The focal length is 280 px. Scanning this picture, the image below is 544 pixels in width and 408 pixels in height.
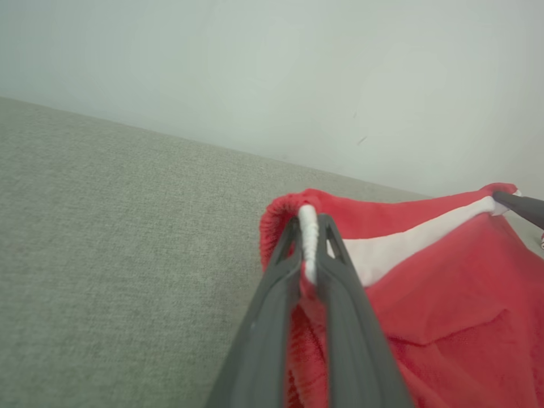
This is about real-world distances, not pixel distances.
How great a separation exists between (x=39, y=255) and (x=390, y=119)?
0.484 m

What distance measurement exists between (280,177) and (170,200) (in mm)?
118

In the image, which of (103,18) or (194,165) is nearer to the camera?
(194,165)

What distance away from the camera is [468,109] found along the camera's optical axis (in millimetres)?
457

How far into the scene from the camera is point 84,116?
274mm

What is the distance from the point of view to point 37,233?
0.159 meters

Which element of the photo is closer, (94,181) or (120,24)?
(94,181)

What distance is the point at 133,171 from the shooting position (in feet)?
0.739

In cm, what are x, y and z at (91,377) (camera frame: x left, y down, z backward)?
(7.3, 7.1, -11.4)

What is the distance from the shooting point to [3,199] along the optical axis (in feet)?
0.564

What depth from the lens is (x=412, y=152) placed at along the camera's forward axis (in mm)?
504

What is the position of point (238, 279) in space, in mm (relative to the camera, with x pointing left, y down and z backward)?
(20, 46, -170)

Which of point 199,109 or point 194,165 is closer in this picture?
point 194,165

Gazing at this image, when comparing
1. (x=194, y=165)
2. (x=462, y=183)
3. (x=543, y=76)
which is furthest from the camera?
(x=462, y=183)

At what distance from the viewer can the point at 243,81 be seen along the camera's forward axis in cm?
42.2

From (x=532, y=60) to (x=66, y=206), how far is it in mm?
656

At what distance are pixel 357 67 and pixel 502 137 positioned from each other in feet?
1.124

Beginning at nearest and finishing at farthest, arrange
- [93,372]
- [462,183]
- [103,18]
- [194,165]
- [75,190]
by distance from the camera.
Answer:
1. [93,372]
2. [75,190]
3. [194,165]
4. [103,18]
5. [462,183]

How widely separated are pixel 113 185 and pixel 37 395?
0.134 m

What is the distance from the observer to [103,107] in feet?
1.430

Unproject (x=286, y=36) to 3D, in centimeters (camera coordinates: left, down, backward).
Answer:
(-2.1, -23.3, -38.9)

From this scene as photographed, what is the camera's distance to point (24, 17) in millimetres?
366

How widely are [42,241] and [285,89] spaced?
367mm
